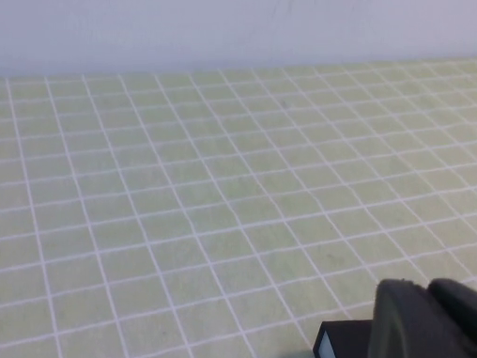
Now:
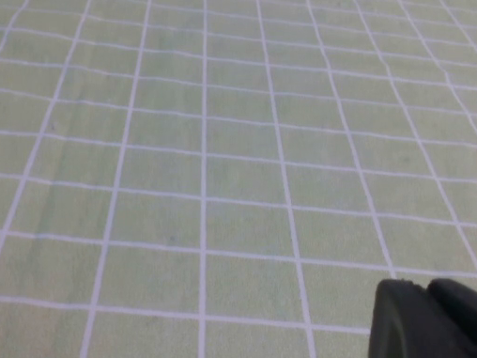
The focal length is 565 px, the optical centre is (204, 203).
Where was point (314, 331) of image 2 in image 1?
out of view
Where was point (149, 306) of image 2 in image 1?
out of view
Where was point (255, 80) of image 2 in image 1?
[33, 285]
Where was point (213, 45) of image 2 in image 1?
out of view
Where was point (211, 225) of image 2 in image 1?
out of view
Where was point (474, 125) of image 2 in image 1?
[215, 273]
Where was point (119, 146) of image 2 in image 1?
out of view
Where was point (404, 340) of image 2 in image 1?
on the gripper
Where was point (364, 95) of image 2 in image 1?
[128, 269]
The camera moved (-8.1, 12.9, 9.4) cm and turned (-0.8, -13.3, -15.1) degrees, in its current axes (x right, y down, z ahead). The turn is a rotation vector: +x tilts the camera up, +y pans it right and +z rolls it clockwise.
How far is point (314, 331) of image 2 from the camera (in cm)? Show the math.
In image 1: out of view, so can't triangulate
Depth by eye: about 25.8 cm
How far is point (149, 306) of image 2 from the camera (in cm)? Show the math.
In image 1: out of view, so can't triangulate
Depth by eye: about 25.8 cm
